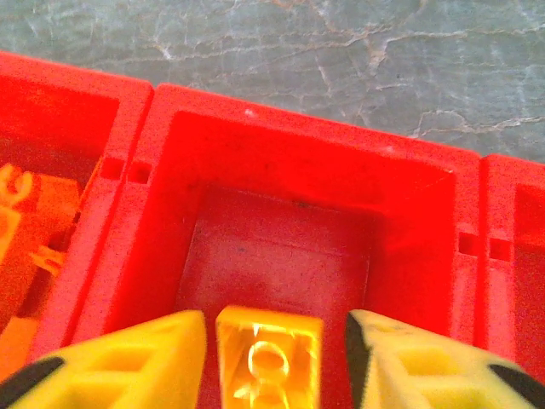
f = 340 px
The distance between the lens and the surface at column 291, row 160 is fourteen centimetres.
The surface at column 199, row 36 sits twenty-two centimetres from the camera.
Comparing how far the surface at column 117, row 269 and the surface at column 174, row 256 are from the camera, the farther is the surface at column 174, row 256.
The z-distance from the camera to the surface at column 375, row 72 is twenty-two centimetres.
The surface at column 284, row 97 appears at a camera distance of twenty-one centimetres.
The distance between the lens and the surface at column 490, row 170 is twelve centimetres.
